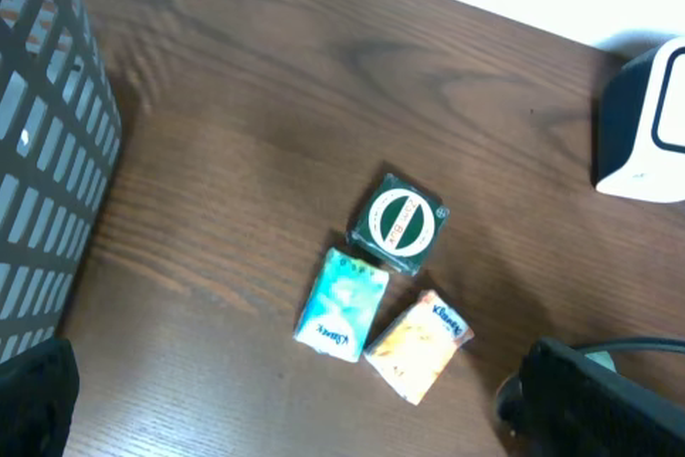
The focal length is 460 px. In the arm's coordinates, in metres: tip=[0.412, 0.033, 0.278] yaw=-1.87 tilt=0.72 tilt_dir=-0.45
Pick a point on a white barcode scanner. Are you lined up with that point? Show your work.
White barcode scanner: pixel (671, 100)
Going straight down, the gripper lands at: (248, 334)
Gap right in the image ≈ 0.333 m
Gap up in the image ≈ 0.184 m
Image right, in the arm's axes = (cos(yaw), sin(yaw)) = (cos(-1.87), sin(-1.87)) = (-0.295, -0.956)
Image up, in the arm's axes = (-sin(yaw), cos(yaw)) = (0.956, -0.295)
Move = gap right × image right + gap up × image up = 0.333 × (-0.295, -0.956) + 0.184 × (0.956, -0.295) = (0.078, -0.373) m
Target = tip + move = (0.412, 0.033) + (0.078, -0.373) = (0.490, -0.340) m
Length of the move = √(0.078² + (-0.373)²) = 0.381 m
Lined up (within 0.02 m)? 0.381 ≥ 0.02, so no
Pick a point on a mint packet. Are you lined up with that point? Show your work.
Mint packet: pixel (351, 284)
Going straight down, the gripper lands at: (248, 334)
Gap right in the image ≈ 0.076 m
Gap up in the image ≈ 0.038 m
Image right, in the arm's axes = (cos(yaw), sin(yaw)) = (cos(-1.87), sin(-1.87)) = (-0.295, -0.956)
Image up, in the arm's axes = (-sin(yaw), cos(yaw)) = (0.956, -0.295)
Move = gap right × image right + gap up × image up = 0.076 × (-0.295, -0.956) + 0.038 × (0.956, -0.295) = (0.014, -0.084) m
Target = tip + move = (0.412, 0.033) + (0.014, -0.084) = (0.426, -0.051) m
Length of the move = √(0.014² + (-0.084)²) = 0.085 m
Lined up (within 0.02 m)? 0.085 ≥ 0.02, so no
